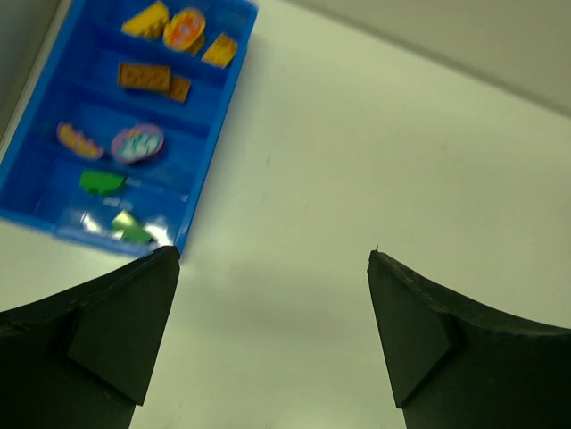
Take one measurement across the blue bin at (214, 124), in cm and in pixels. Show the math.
Actual size ~ 19.8 cm
Opposite edges: (36, 82), (216, 139)
Size in pixels = sqrt((216 - 36)**2 + (139 - 82)**2) = 189 px
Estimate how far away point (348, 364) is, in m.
0.490
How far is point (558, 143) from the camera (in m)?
0.632
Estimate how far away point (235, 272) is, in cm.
47.4
